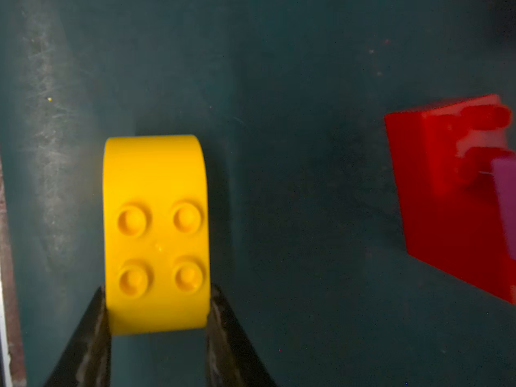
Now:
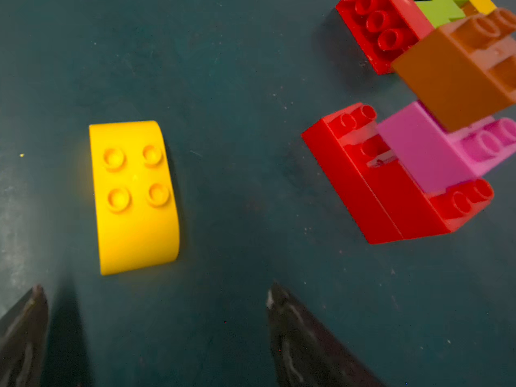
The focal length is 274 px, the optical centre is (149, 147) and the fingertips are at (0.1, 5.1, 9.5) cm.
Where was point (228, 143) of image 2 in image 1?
[283, 114]
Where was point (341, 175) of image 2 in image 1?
[414, 190]
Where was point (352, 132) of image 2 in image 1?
[456, 142]
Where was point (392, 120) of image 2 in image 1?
out of view
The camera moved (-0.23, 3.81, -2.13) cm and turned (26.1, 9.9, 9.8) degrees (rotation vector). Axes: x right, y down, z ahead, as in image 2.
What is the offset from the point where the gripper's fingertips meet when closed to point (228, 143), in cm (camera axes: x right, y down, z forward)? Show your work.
Same point in image 1: (283, 114)
Lens distortion: small
Corrected for the turn = (283, 114) rotated by (-26.1, -9.9, -9.8) degrees = (235, 222)
Disparity in y = 222 - 143 = 79 px
Pixels from centre = 222 - 147 = 75 px
Depth = (focal length · move down - pixels from centre · move ahead) / disparity = (274 · 3.81 - 75 · (-2.13)) / 79 = (1043.94 - (-159.75)) / 79 = 1203.69 / 79 = 15.2 cm
Right of the camera = (x - centre x) · depth / focal length = (228 - 149) · 15.2 / 274 = 4.4 cm
Down from the camera = (y - centre y) · depth / focal length = (143 - 147) · 15.2 / 274 = -0.2 cm
From the fingertips = (right, down, depth) - fingertips = (4.4, -0.2, 15.2) - (0.1, 5.1, 9.5) = (4.3, -5.3, 5.7) cm
Between the fingers? no
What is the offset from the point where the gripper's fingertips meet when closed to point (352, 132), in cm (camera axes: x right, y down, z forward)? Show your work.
Same point in image 1: (456, 142)
Lens distortion: small
Corrected for the turn = (456, 142) rotated by (-26.1, -9.9, -9.8) degrees = (383, 219)
Disparity in y = 219 - 132 = 87 px
Pixels from centre = 219 - 147 = 72 px
Depth = (focal length · move down - pixels from centre · move ahead) / disparity = (274 · 3.81 - 72 · (-2.13)) / 87 = (1043.94 - (-153.36)) / 87 = 1197.3 / 87 = 13.8 cm
Right of the camera = (x - centre x) · depth / focal length = (352 - 149) · 13.8 / 274 = 10.2 cm
Down from the camera = (y - centre y) · depth / focal length = (132 - 147) · 13.8 / 274 = -0.8 cm
From the fingertips = (right, down, depth) - fingertips = (10.2, -0.8, 13.8) - (0.1, 5.1, 9.5) = (10.1, -5.9, 4.3) cm
Between the fingers? no
